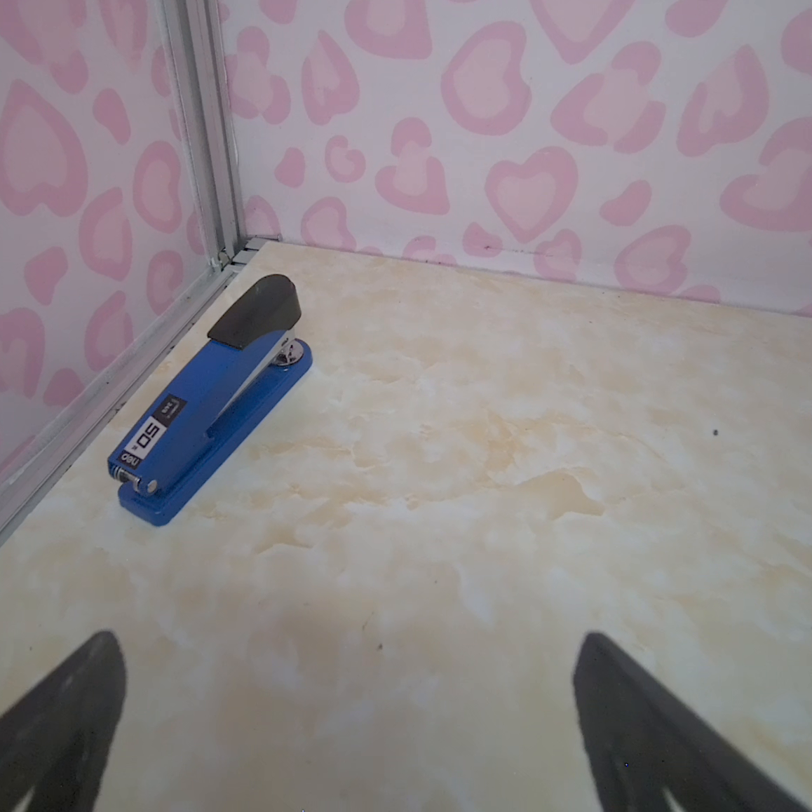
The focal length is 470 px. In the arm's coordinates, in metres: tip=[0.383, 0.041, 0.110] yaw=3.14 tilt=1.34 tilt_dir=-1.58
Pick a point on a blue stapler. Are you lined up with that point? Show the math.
Blue stapler: at (252, 360)
Where the gripper would land if it went straight down: (341, 797)
Gap right in the image ≈ -0.054 m
Gap up in the image ≈ 0.181 m
Image right, in the arm's axes = (cos(yaw), sin(yaw)) = (cos(3.14), sin(3.14)) = (-1.000, 0.002)
Image up, in the arm's axes = (-sin(yaw), cos(yaw)) = (-0.002, -1.000)
Move = gap right × image right + gap up × image up = -0.054 × (-1.000, 0.002) + 0.181 × (-0.002, -1.000) = (0.054, -0.181) m
Goal = tip + move = (0.383, 0.041) + (0.054, -0.181) = (0.437, -0.140) m
Distance to move = √(0.054² + (-0.181)²) = 0.189 m
Lined up (within 0.02 m)? 0.189 ≥ 0.02, so no
